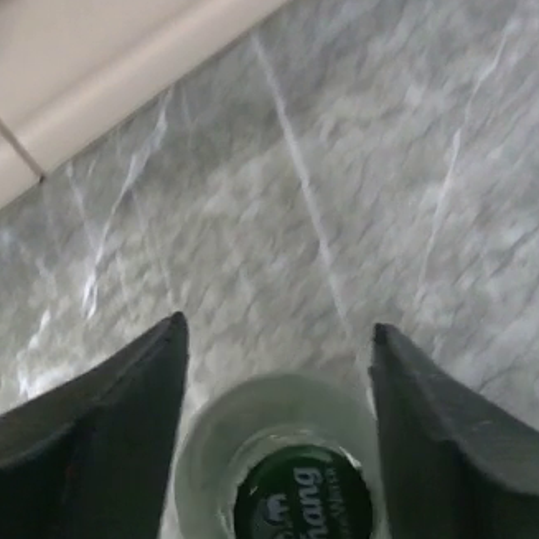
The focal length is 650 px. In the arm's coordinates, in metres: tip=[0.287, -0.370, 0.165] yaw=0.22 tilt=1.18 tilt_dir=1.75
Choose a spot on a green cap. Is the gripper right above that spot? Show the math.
Green cap: pixel (304, 501)
Spot straight below the gripper: (259, 395)
Error right in the picture: about 0.005 m
Error up in the picture: about -0.035 m
Picture right, in the arm's axes = (cos(yaw), sin(yaw)) = (cos(0.22), sin(0.22)) = (0.976, 0.218)
Picture up, in the arm's axes = (-sin(yaw), cos(yaw)) = (-0.218, 0.976)
Move = error right * picture right + error up * picture up = 0.005 * (0.976, 0.218) + (-0.035) * (-0.218, 0.976) = (0.013, -0.033) m
New position = tip + move = (0.287, -0.370) + (0.013, -0.033) = (0.300, -0.403) m
Length of the move = sqrt(0.013^2 + (-0.033)^2) = 0.035 m
Lined up (within 0.02 m)? 0.035 >= 0.02, so no
